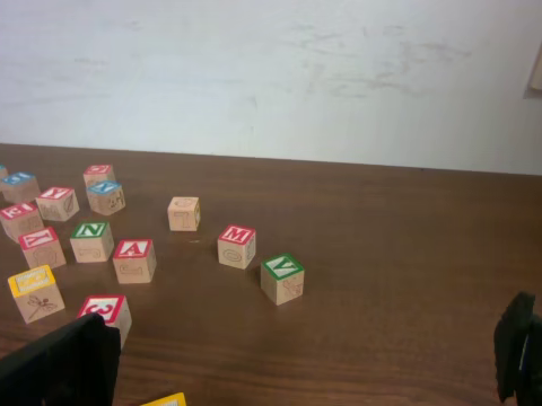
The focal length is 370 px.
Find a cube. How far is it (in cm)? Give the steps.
Position in the image: (34, 288)
Edge pixels: (27, 271), (44, 315)
Apparent size = √((44 − 27)² + (315 − 271)²) = 47 px
True size ≈ 4.1 cm
Distance from the camera = focal length × true size / apparent size = 370 × 4.1 / 47 = 32.3 cm
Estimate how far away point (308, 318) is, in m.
0.324
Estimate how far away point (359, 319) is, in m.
0.326
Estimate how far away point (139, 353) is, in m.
0.285
